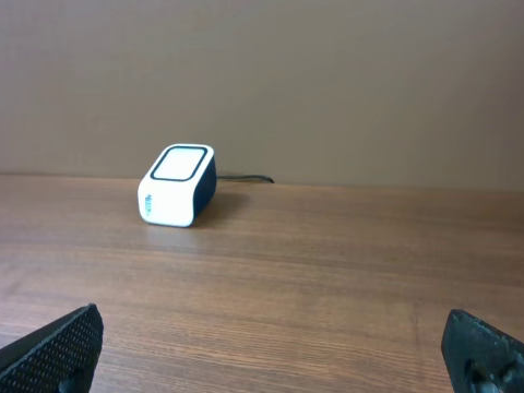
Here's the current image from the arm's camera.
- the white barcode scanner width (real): 11 cm
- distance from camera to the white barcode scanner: 50 cm
